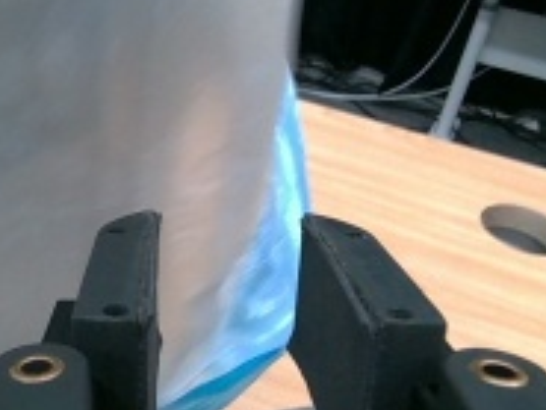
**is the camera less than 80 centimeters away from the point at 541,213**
yes

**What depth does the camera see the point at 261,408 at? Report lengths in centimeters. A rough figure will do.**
26 centimeters

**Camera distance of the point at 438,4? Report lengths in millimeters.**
1901 millimeters

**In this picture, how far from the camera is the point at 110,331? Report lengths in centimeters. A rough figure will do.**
7 centimeters

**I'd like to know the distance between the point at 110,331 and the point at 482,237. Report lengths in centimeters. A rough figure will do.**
35 centimeters

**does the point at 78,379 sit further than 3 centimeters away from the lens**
yes

